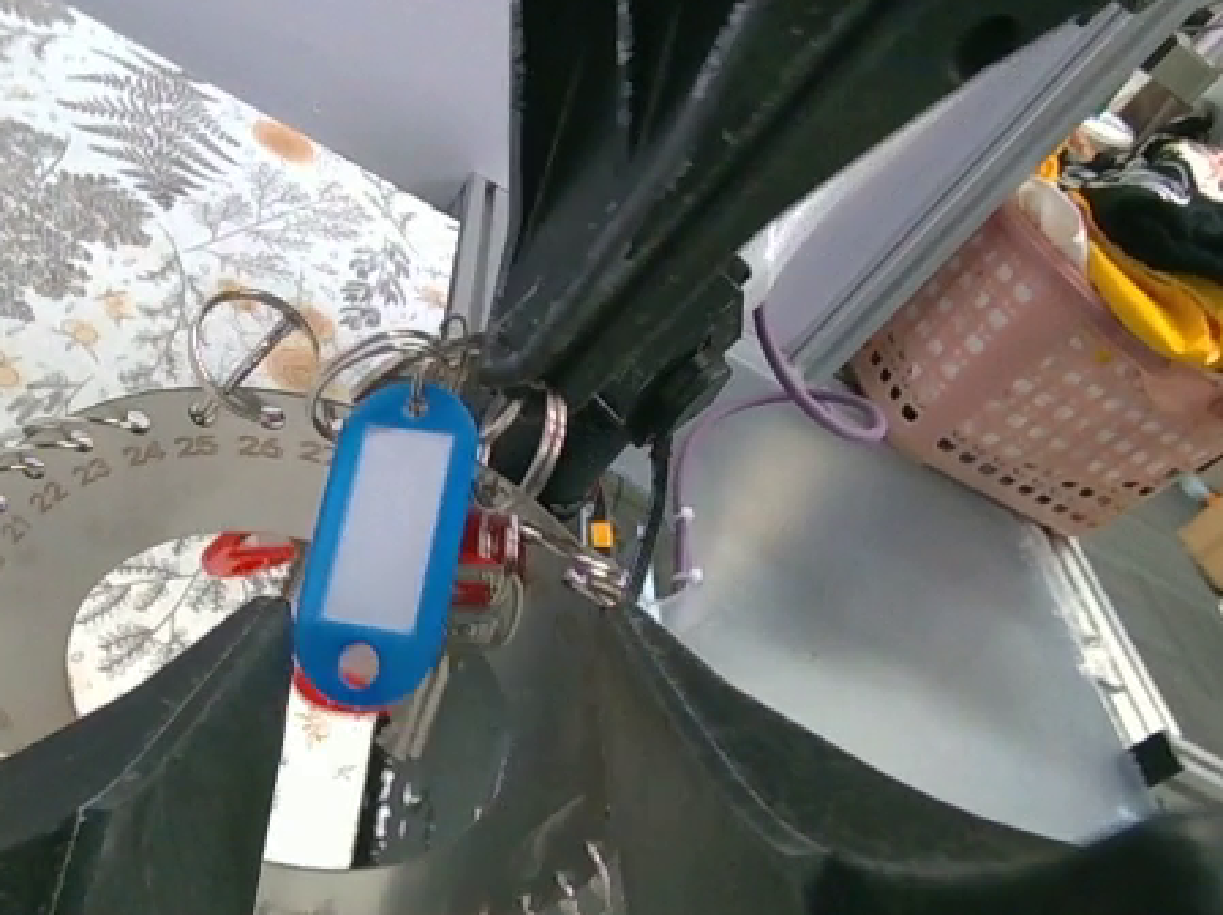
Operator: If you need the shorter item, which of the blue-tagged key at pixel <388, 537> or the pink basket at pixel <1006, 377> should you not choose? Answer in JSON.
Robot: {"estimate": "the pink basket"}
Operator: Which side should I shove the pink basket at pixel <1006, 377> from, right or left, so it slides out of the frame across the more distant side edge? Answer in JSON.
Robot: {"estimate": "right"}
Operator: When the blue-tagged key at pixel <388, 537> is dragged toward the photo's centre, which side of it leads, left or right? Answer in JSON.
Robot: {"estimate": "right"}
Operator: Where, left or right, would the pink basket at pixel <1006, 377> be in a left-right mirrored copy of the picture? Answer in JSON.
Robot: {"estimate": "left"}
Operator: If you wanted to hide one of these under the other, which would go on top, the blue-tagged key at pixel <388, 537> or the pink basket at pixel <1006, 377>? Answer in JSON.
Robot: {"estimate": "the pink basket"}
